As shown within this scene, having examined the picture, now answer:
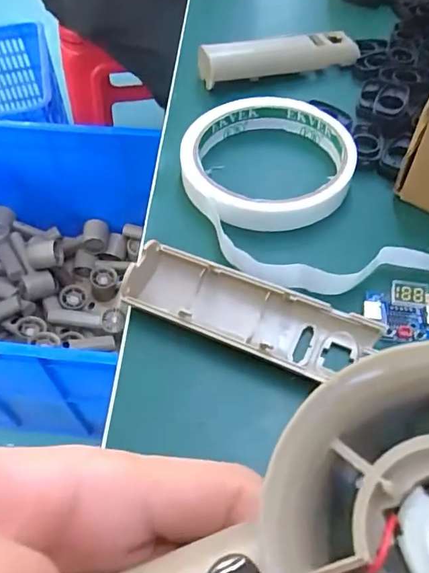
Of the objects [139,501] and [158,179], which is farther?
[158,179]

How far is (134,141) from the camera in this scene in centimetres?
87.2

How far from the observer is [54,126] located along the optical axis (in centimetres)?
86.9

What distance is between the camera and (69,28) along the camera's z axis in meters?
0.858

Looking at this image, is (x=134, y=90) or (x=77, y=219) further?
(x=134, y=90)

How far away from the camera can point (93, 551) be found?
11.1 cm

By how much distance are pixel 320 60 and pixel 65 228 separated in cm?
84.6

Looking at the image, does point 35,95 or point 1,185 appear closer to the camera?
point 1,185

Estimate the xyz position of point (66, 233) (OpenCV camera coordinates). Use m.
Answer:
(-0.332, -0.118, 1.070)

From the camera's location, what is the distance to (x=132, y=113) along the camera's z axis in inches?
53.61

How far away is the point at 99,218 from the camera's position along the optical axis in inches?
40.89

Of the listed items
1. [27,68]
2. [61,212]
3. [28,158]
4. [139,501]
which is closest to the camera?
[139,501]

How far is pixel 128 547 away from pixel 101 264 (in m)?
0.956

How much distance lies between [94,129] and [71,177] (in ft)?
0.443

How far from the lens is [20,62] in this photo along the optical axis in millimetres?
1201

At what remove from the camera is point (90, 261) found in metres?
1.032

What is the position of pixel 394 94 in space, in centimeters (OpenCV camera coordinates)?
(10.7, -11.4, 28.6)

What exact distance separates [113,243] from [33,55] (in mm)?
604

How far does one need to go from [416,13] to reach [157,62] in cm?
55.3

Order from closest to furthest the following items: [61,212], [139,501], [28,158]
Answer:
[139,501] < [28,158] < [61,212]

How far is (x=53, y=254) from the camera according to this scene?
0.965 metres

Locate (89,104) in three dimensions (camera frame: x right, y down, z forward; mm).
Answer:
(-359, -523, 1368)
